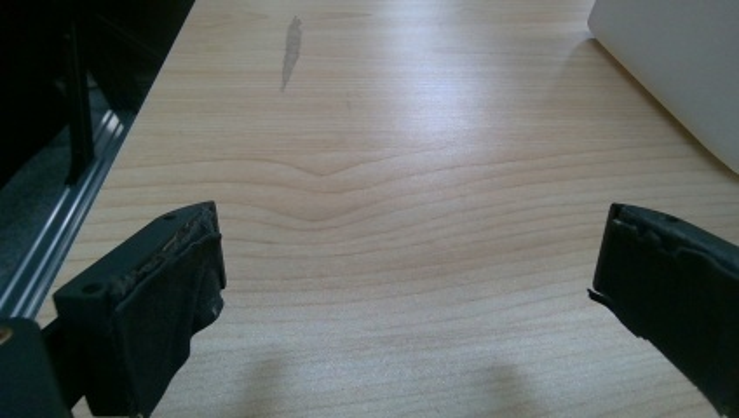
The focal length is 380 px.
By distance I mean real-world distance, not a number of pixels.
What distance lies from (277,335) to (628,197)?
15.6cm

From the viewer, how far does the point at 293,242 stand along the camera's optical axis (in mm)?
142

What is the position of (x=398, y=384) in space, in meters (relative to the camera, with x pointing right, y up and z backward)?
(0.008, -0.051, -0.111)

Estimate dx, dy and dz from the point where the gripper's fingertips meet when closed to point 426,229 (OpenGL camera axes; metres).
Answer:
(0.013, 0.000, -0.036)

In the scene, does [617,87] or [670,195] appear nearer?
[670,195]

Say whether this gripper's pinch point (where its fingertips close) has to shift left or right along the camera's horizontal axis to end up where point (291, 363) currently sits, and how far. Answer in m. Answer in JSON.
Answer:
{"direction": "left", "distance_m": 0.033}

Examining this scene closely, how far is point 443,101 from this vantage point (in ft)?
0.680

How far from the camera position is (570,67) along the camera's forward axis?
0.238 meters

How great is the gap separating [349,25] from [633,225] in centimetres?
23.7

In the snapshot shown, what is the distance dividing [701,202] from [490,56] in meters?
0.141

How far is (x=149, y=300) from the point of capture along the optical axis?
0.063 metres

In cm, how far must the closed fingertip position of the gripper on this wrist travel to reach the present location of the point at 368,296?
2.9

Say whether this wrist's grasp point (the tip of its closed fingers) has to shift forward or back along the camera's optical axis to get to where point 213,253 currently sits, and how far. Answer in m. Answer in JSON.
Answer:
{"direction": "back", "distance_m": 0.030}

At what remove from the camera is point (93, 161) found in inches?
41.26

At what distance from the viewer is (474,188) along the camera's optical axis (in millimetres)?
165

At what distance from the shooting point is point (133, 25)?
1.069m

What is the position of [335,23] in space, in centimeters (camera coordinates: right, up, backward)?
(-2.4, 13.0, -26.3)

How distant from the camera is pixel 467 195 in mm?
162

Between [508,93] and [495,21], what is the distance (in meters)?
0.095

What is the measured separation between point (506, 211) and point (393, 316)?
0.223 feet

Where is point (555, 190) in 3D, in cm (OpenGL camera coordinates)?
(8.2, 0.8, -16.6)

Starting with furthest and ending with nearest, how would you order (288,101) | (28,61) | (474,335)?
1. (28,61)
2. (288,101)
3. (474,335)

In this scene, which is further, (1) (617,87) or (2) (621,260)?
(1) (617,87)

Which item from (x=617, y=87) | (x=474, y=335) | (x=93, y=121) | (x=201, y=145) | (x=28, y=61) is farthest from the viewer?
(x=93, y=121)

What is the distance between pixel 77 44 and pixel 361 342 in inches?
49.26

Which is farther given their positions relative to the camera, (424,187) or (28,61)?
(28,61)

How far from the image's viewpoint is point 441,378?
0.112 metres
